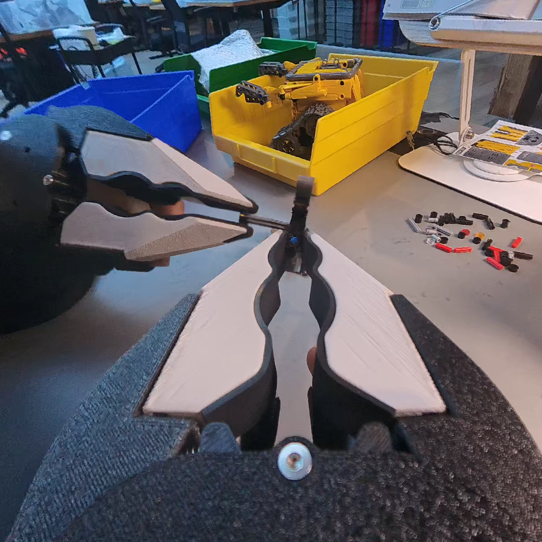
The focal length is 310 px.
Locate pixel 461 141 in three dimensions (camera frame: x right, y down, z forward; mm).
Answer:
(288, -194, 422)

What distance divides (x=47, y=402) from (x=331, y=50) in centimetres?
556.8

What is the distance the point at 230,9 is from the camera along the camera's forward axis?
3106 mm

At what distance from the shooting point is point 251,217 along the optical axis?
0.507 feet

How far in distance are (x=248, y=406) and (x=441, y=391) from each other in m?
0.043

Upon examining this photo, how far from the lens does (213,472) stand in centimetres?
5.2

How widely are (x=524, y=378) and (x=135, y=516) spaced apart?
9.87 inches

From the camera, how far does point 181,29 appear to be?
2.981m

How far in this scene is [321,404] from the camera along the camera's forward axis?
7.9 centimetres

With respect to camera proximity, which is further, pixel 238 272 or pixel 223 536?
pixel 238 272

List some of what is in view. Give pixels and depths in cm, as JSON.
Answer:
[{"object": "small dark beam assembly", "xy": [299, 210], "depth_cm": 14.8}, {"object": "desk", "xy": [447, 313], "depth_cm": 24.5}]

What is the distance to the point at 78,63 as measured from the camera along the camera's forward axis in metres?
1.872

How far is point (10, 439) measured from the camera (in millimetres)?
237

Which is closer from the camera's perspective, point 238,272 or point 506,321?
point 238,272

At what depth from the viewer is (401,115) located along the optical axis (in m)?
0.439

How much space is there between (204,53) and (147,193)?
66.5 cm

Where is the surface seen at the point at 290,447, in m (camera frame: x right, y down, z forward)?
(0.004, 0.032, 0.056)
